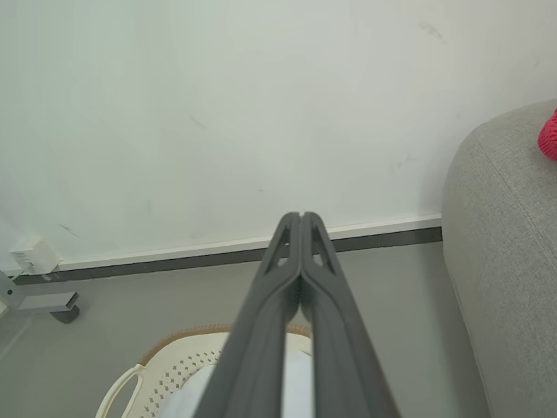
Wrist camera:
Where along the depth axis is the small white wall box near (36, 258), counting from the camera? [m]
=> Maybe 0.872 metres.
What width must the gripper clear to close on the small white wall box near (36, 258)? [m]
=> Just about 0.102 metres.
